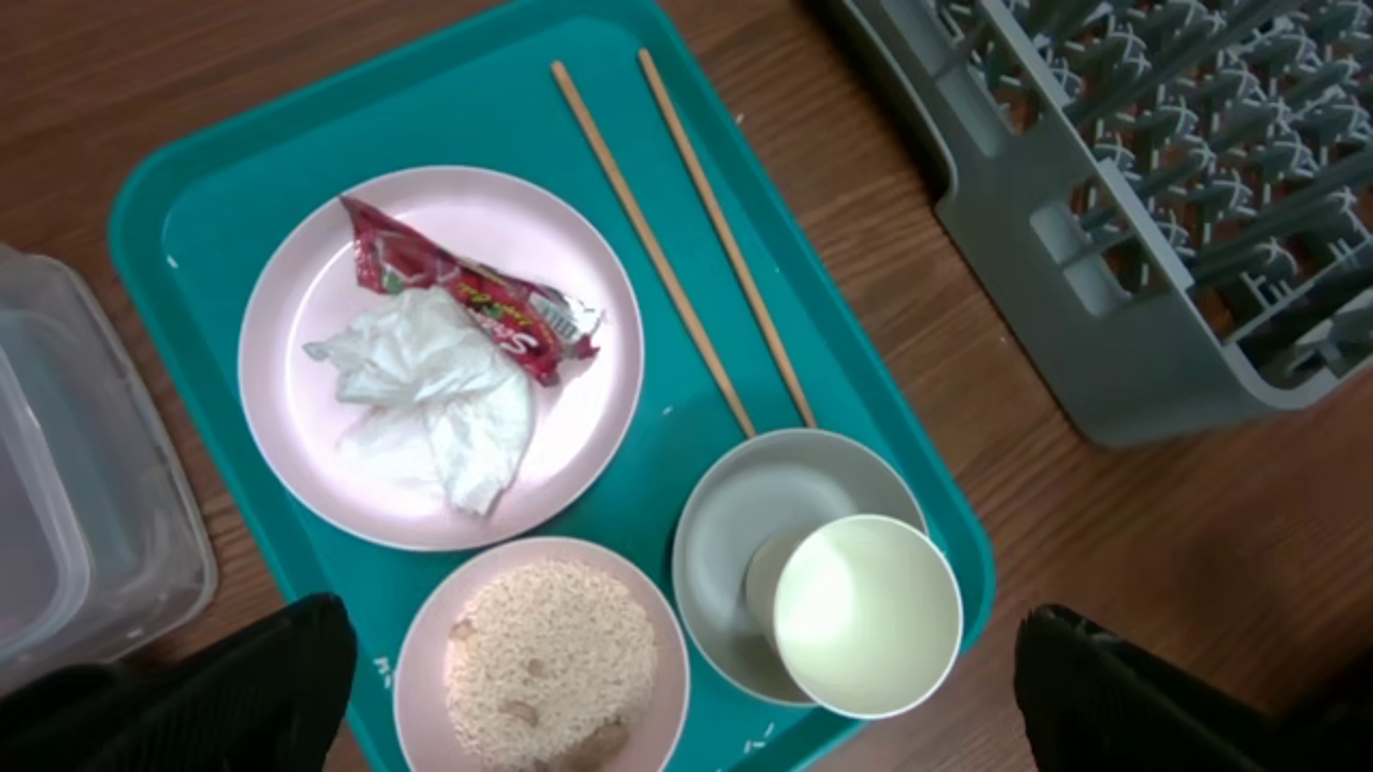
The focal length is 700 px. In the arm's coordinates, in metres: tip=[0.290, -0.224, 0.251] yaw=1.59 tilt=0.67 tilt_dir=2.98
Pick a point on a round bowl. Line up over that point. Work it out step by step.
Round bowl: pixel (511, 556)
Spot straight below the gripper: (614, 563)
Offset right in the picture: about -0.044 m
Offset up in the picture: about 0.003 m
Picture right, in the arm's axes = (cos(yaw), sin(yaw)) = (cos(1.59), sin(1.59)) = (-0.019, 1.000)
Picture up, in the arm's axes = (-sin(yaw), cos(yaw)) = (-1.000, -0.019)
Move = offset right * picture right + offset up * picture up = -0.044 * (-0.019, 1.000) + 0.003 * (-1.000, -0.019) = (-0.002, -0.044) m
Goal = tip + move = (0.290, -0.224) + (-0.002, -0.044) = (0.288, -0.268) m
Distance to move = sqrt((-0.002)^2 + (-0.044)^2) = 0.044 m
Lined up before moving (within 0.02 m)? 0.044 >= 0.02, so no
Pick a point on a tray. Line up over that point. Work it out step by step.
Tray: pixel (451, 104)
Spot straight below the gripper: (614, 563)
Offset right in the picture: about -0.091 m
Offset up in the picture: about 0.236 m
Picture right, in the arm's axes = (cos(yaw), sin(yaw)) = (cos(1.59), sin(1.59)) = (-0.019, 1.000)
Picture up, in the arm's axes = (-sin(yaw), cos(yaw)) = (-1.000, -0.019)
Move = offset right * picture right + offset up * picture up = -0.091 * (-0.019, 1.000) + 0.236 * (-1.000, -0.019) = (-0.234, -0.095) m
Goal = tip + move = (0.290, -0.224) + (-0.234, -0.095) = (0.056, -0.319) m
Distance to move = sqrt((-0.234)^2 + (-0.095)^2) = 0.253 m
Lined up before moving (within 0.02 m)? 0.253 >= 0.02, so no
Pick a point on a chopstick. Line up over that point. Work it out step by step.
Chopstick: pixel (560, 71)
Spot straight below the gripper: (614, 563)
Offset right in the picture: about -0.034 m
Offset up in the picture: about 0.257 m
Picture right, in the arm's axes = (cos(yaw), sin(yaw)) = (cos(1.59), sin(1.59)) = (-0.019, 1.000)
Picture up, in the arm's axes = (-sin(yaw), cos(yaw)) = (-1.000, -0.019)
Move = offset right * picture right + offset up * picture up = -0.034 * (-0.019, 1.000) + 0.257 * (-1.000, -0.019) = (-0.256, -0.039) m
Goal = tip + move = (0.290, -0.224) + (-0.256, -0.039) = (0.034, -0.263) m
Distance to move = sqrt((-0.256)^2 + (-0.039)^2) = 0.259 m
Lined up before moving (within 0.02 m)? 0.259 >= 0.02, so no
